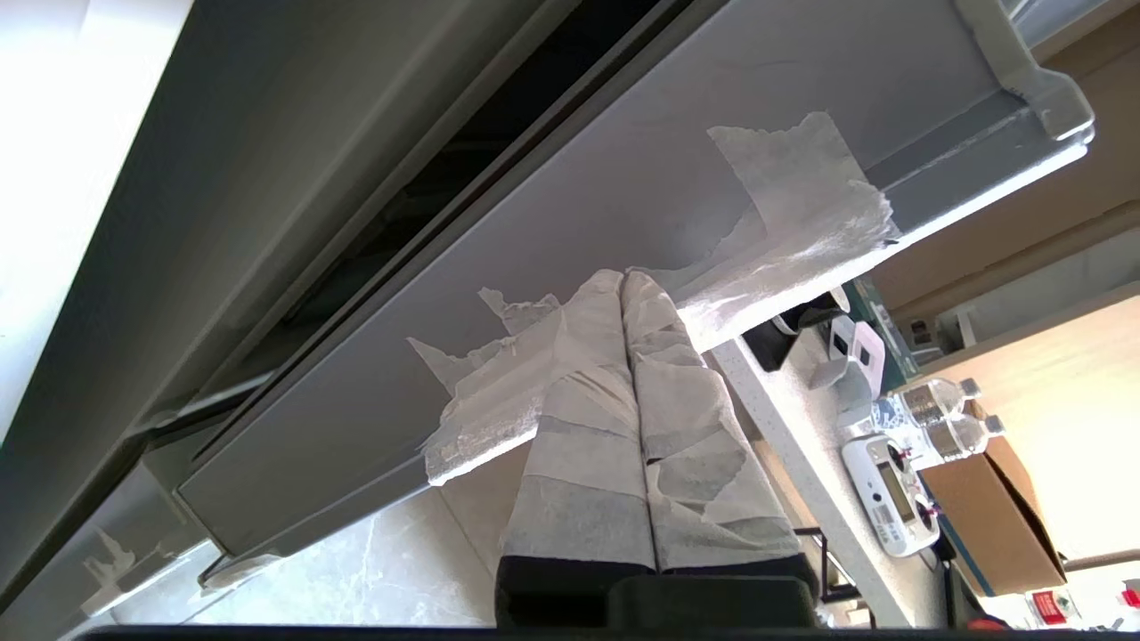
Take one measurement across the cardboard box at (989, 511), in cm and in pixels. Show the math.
Real size ≈ 22.2 cm
Edges: (968, 458), (1021, 592)
Apparent size = √((1021 - 968)² + (592 - 458)²) = 144 px
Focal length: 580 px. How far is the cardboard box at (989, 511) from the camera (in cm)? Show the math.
Depth = focal length · real size / apparent size = 580 · 22.2 / 144 = 89.4 cm
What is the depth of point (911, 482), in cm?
82.0
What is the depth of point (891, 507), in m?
0.766
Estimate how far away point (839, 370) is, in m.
0.900
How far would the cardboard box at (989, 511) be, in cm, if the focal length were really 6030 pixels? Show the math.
Depth = focal length · real size / apparent size = 6030 · 22.2 / 144 = 929.6 cm
